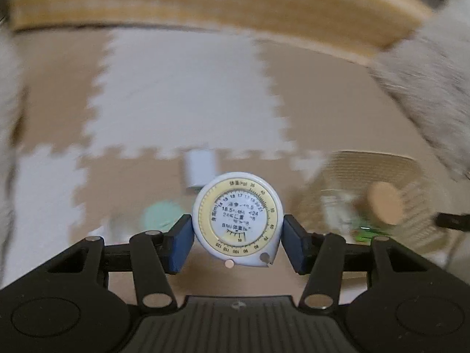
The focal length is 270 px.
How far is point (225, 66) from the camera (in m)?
0.466
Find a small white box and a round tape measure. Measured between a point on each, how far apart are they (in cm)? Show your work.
Small white box: pixel (200, 163), depth ≈ 32.0 cm
Round tape measure: pixel (237, 214), depth ≈ 14.5 cm
Difference in the image plane ≈ 4.9 cm
Depth difference = 32.0 − 14.5 = 17.5 cm
Straight-line distance = √(difference in the image plane² + depth difference²) = √(4.9² + 17.5²) = 18.2 cm
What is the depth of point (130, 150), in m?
0.330
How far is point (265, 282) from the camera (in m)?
0.282
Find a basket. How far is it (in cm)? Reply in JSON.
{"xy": [349, 173], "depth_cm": 33.1}
